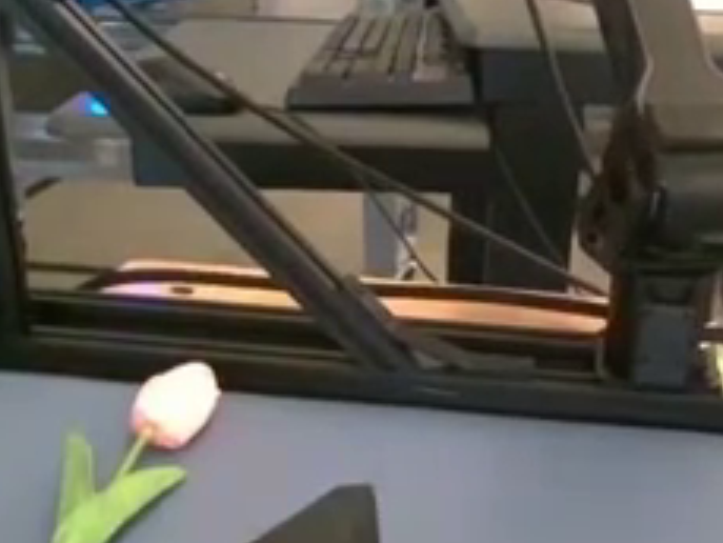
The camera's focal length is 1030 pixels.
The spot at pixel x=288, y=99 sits 866 millimeters from the camera.
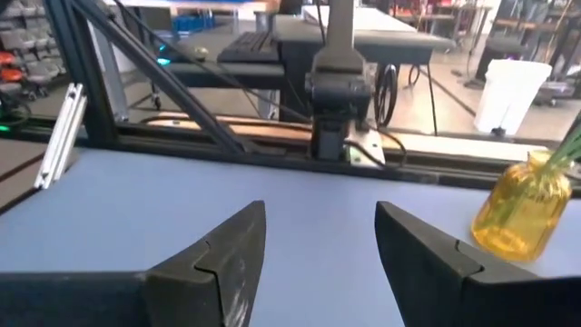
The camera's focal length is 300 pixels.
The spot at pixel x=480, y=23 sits 3867 millimeters from the camera.
